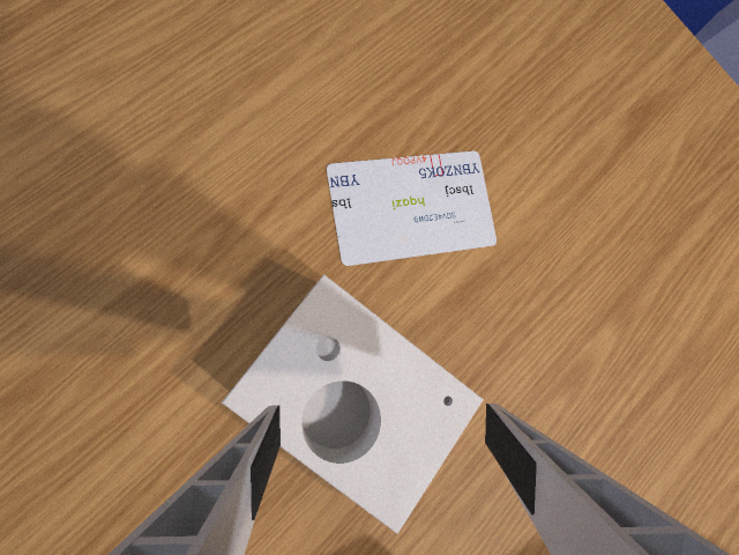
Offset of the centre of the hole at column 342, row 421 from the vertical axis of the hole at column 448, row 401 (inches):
1.8
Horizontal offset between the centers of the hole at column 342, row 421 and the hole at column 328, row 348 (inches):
1.2
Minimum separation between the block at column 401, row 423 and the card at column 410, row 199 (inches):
0.6
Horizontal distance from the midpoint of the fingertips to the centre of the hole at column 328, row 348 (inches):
1.0
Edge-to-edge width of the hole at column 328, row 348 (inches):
0.4
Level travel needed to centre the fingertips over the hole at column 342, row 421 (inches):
0.4
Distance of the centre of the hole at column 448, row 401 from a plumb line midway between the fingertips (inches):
1.5
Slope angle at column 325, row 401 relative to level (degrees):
0
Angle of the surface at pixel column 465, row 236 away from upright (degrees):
90
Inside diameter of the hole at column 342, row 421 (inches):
1.3
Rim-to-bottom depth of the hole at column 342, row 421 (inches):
1.0
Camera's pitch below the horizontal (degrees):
77
